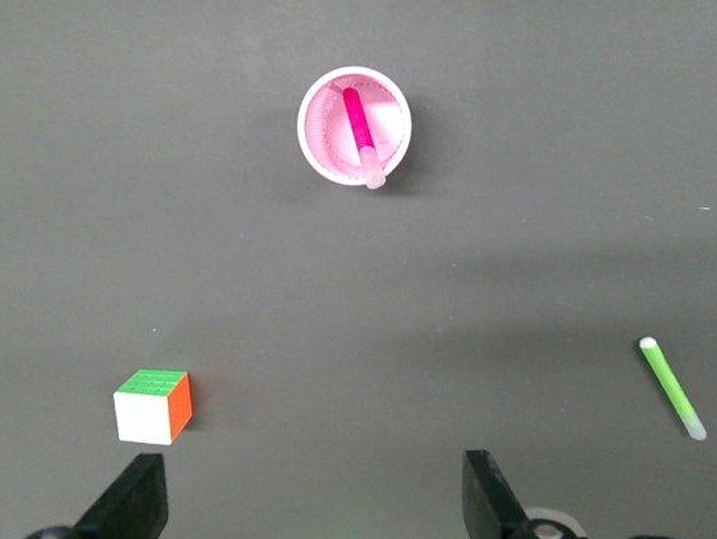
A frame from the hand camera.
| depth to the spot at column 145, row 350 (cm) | 58.6 |
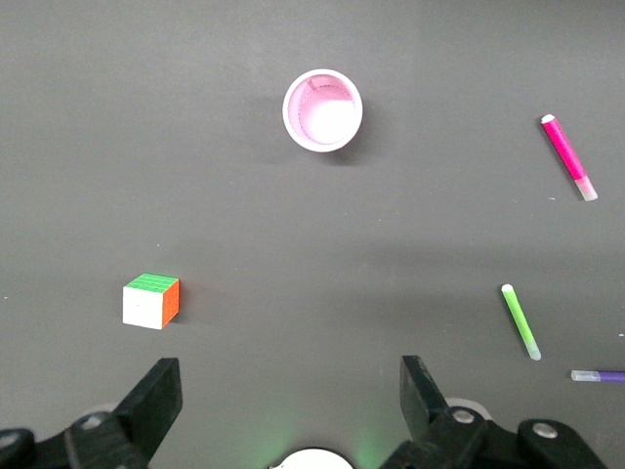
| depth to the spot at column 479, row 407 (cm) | 61.3 |
